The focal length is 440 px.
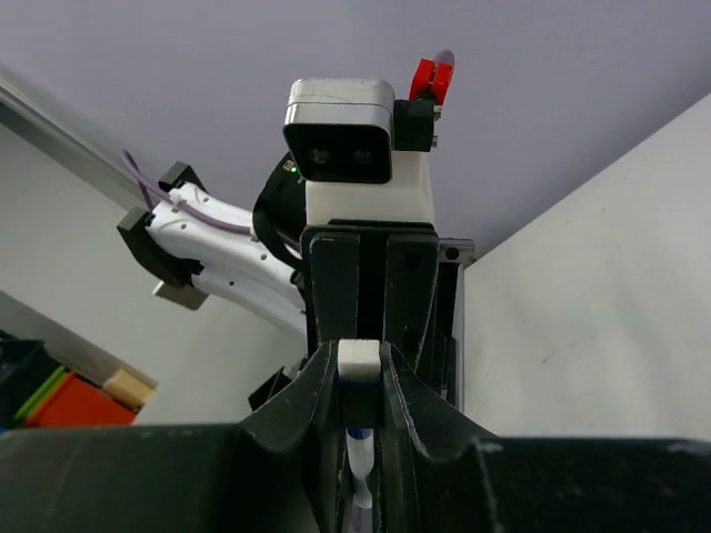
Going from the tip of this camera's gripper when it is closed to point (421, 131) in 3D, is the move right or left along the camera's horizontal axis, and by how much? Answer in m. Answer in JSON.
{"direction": "right", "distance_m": 0.024}

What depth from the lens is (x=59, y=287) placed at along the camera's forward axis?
1.271 meters

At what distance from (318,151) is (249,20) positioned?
515mm

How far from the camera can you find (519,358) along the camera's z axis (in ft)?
1.602

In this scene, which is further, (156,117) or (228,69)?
(156,117)

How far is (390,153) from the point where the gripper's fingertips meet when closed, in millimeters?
73

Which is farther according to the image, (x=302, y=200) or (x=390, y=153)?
(x=302, y=200)

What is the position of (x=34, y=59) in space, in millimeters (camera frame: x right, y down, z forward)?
(-514, -334, 674)

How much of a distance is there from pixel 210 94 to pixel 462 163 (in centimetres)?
40.0

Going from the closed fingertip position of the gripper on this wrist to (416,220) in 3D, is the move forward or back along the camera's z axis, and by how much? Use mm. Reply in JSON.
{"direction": "forward", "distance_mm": 48}

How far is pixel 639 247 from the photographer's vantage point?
44.6 centimetres

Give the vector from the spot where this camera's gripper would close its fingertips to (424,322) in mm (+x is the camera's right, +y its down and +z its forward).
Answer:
(27, 3, 35)

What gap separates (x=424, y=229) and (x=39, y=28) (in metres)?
0.759

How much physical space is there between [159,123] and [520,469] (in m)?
0.808

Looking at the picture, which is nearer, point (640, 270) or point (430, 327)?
point (430, 327)

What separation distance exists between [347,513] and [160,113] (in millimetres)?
721

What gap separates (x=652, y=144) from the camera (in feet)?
1.712

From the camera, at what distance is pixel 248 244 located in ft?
1.219

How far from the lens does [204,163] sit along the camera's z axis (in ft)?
2.456

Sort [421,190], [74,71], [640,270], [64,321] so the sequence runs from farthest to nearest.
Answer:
[64,321], [74,71], [640,270], [421,190]

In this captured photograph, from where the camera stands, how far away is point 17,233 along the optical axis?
1253mm

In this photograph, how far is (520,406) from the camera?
1.458 ft

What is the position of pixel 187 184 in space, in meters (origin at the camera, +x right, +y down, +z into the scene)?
(-0.169, -0.085, 0.416)

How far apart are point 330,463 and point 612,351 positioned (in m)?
0.393

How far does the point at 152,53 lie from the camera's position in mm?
636

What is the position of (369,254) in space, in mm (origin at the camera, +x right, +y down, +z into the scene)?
(2, -8, 185)

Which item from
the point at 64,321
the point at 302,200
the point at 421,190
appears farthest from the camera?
the point at 64,321
